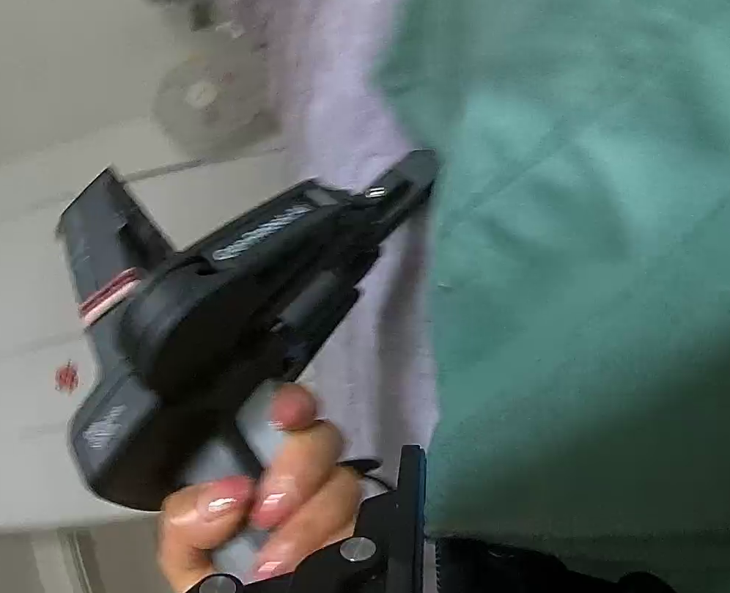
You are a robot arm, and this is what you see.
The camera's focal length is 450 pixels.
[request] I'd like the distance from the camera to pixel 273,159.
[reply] 1.94 m or so.
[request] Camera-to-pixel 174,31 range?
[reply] Approximately 1.55 m.
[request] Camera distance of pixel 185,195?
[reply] I'd say 1.86 m.
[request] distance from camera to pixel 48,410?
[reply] 1.58 m, roughly.
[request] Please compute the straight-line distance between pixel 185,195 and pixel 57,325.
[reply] Close to 0.83 m.
